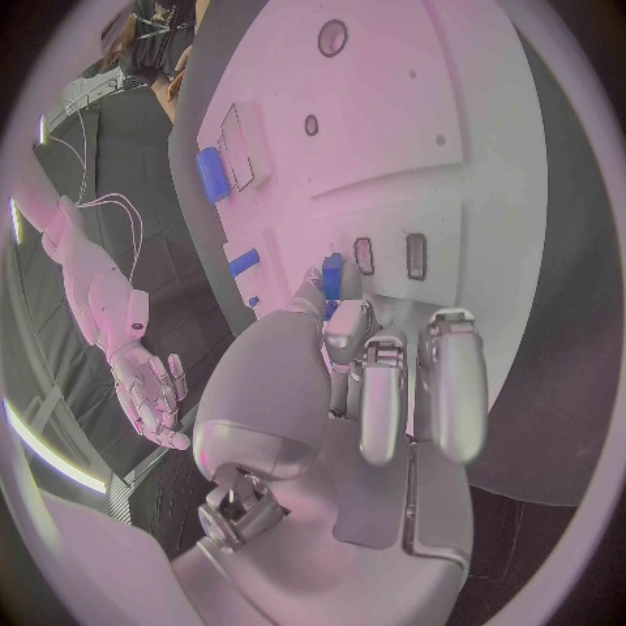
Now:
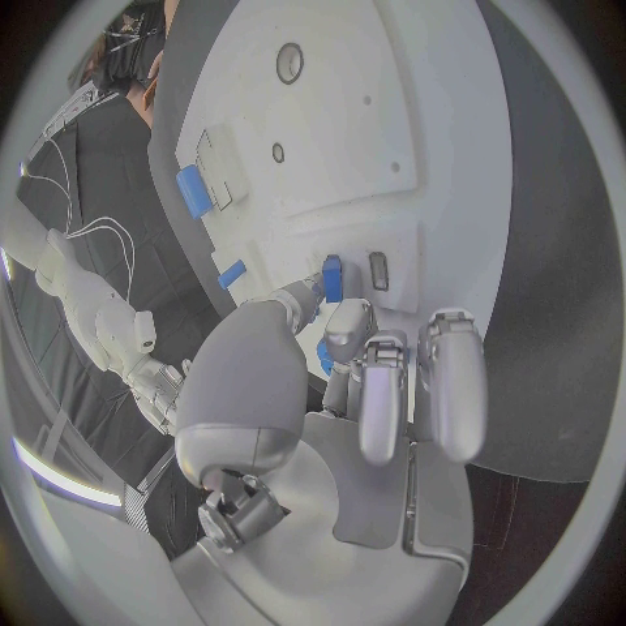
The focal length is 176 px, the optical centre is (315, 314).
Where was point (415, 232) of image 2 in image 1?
[459, 211]
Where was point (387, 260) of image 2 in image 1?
[428, 242]
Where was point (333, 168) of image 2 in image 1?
[372, 140]
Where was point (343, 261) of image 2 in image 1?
[375, 245]
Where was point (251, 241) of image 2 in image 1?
[268, 229]
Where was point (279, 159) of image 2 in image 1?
[312, 132]
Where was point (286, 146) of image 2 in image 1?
[320, 118]
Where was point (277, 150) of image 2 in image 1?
[310, 123]
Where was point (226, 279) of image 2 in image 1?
[235, 267]
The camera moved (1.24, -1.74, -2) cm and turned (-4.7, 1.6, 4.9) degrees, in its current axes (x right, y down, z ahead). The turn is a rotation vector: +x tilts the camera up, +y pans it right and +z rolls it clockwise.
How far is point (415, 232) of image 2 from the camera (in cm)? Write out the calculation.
Same point in image 1: (459, 211)
Lens distortion: too large to triangulate
Estimated depth ≈ 8.5 cm
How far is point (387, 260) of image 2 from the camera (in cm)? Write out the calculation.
Same point in image 1: (428, 242)
Lens distortion: too large to triangulate
Estimated depth ≈ 10.5 cm
